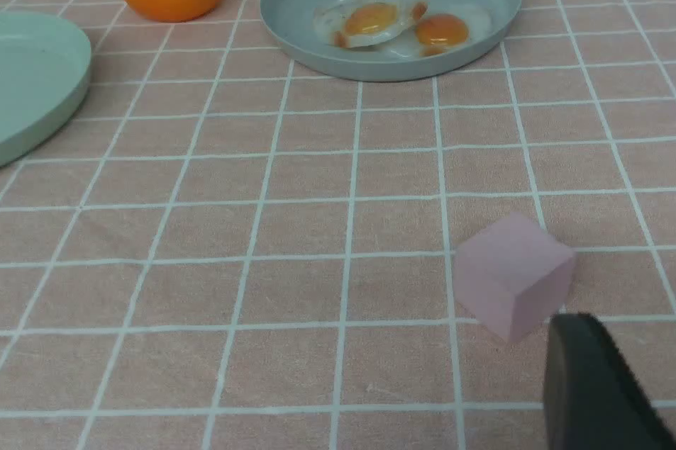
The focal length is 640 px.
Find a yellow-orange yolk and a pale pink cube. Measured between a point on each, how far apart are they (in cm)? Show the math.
Yellow-orange yolk: at (372, 16), depth: about 44.1 cm
Pale pink cube: at (513, 264), depth: about 25.4 cm
Offset across the image: about 16.5 cm
Depth offset = 44.1 - 25.4 = 18.7 cm
Straight-line distance = sqrt(offset across the image^2 + depth offset^2) = sqrt(16.5^2 + 18.7^2) = 24.9 cm
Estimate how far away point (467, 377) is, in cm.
25.8
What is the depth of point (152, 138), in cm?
38.3
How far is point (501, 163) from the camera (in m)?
0.351
